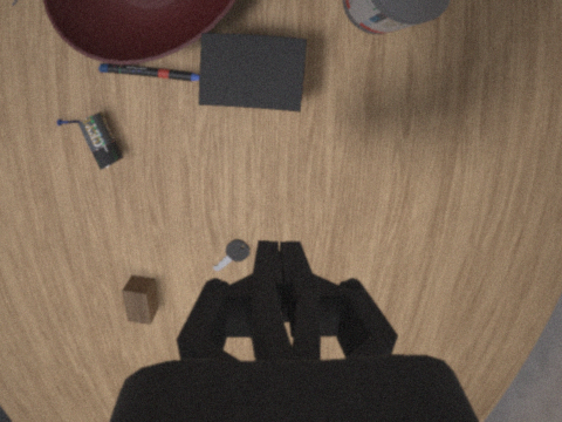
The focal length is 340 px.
The distance from the camera to the pen at 149,72 is eleven inches.
Checking the block at 141,299 against the box at 252,70, the one with less depth is the box.
The box at 252,70 lies at a distance from the battery at 100,140 of about six inches.
The nearer to the camera, of the key at 234,253 and the battery at 100,140, is the battery.
The z-distance from the camera to the spot at 397,110 is eleven inches.
